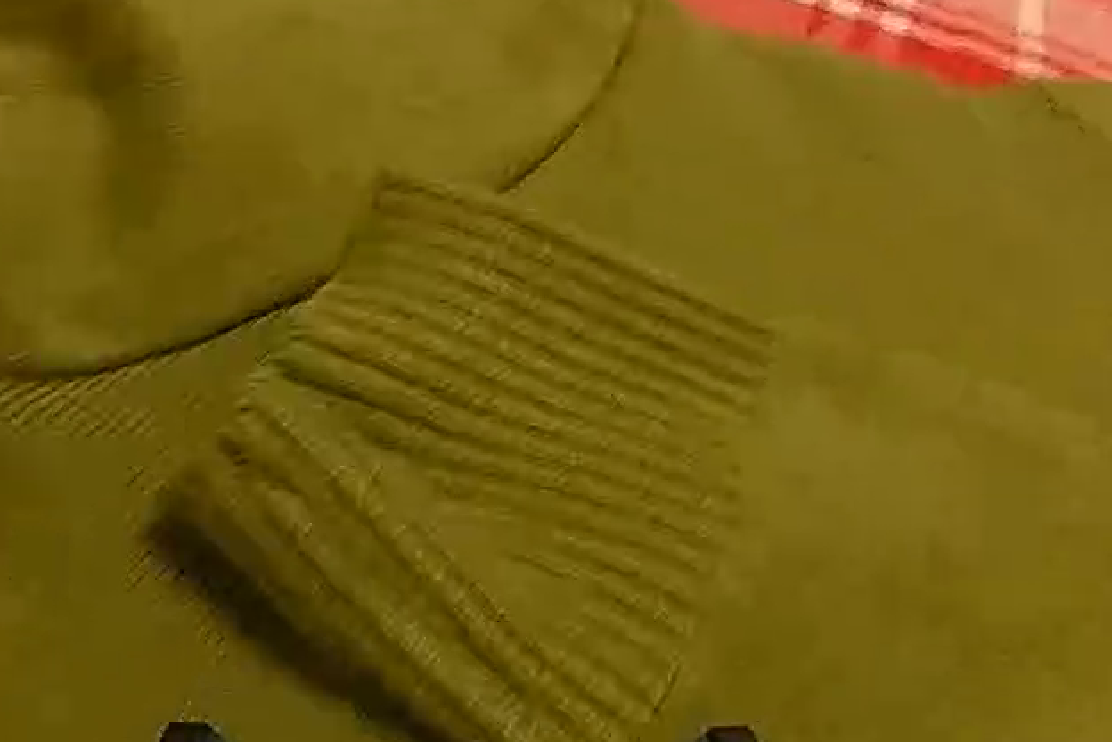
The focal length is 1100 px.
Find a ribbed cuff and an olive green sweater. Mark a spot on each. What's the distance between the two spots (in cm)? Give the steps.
Ribbed cuff: at (474, 482), depth ≈ 13.5 cm
Olive green sweater: at (464, 377), depth ≈ 14.2 cm
Difference across the image ≈ 1.4 cm
Depth difference = 14.2 - 13.5 = 0.7 cm
Straight-line distance = sqrt(difference across the image^2 + depth difference^2) = sqrt(1.4^2 + 0.7^2) = 1.6 cm
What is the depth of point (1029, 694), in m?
0.123
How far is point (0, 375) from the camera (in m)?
0.133
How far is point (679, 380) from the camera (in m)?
0.148
